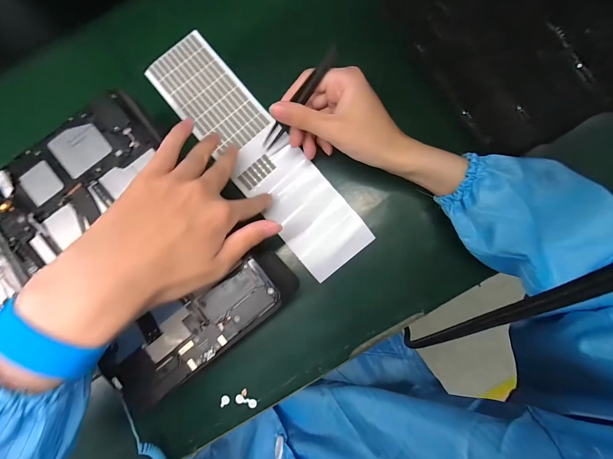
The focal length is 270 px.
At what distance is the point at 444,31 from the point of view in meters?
0.311

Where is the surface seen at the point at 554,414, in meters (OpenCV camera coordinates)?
(0.169, 0.126, 0.184)

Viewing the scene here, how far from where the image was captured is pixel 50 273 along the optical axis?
5.66 inches

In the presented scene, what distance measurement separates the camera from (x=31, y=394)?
5.49 inches

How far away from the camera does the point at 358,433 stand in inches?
9.08

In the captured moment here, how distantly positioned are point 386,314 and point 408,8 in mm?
361

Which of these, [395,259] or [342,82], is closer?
[342,82]

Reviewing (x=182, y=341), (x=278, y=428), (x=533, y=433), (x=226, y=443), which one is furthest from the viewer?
(x=226, y=443)

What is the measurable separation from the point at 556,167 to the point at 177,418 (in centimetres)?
46.6

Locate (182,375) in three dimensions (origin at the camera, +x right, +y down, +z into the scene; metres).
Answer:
(-0.102, 0.121, 0.224)

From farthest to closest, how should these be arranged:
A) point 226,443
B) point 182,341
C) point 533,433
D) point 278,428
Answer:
1. point 226,443
2. point 278,428
3. point 182,341
4. point 533,433

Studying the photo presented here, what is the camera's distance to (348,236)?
301 millimetres

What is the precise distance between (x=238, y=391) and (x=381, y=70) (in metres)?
0.437

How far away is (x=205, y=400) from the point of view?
0.299 m

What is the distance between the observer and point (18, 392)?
0.446 feet

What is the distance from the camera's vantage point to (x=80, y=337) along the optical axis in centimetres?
14.4

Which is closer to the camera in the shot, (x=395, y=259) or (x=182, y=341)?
(x=182, y=341)

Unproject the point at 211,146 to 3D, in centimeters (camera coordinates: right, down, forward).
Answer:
(-8.6, -7.5, 24.4)

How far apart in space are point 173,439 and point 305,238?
0.866 ft

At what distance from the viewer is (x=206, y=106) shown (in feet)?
1.047

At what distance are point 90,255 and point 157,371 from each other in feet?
0.426

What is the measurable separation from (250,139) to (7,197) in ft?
0.723

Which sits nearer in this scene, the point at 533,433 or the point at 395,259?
the point at 533,433
